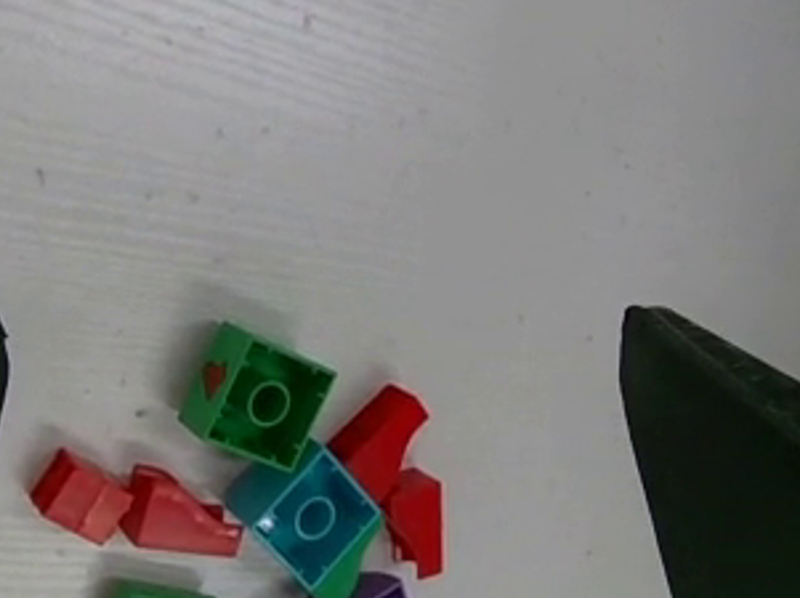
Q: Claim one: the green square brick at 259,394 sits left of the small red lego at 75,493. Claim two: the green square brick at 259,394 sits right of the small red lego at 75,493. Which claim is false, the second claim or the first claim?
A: The first claim
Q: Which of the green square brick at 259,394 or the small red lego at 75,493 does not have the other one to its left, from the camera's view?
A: The small red lego
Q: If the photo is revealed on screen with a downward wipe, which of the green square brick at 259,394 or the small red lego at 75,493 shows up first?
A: The green square brick
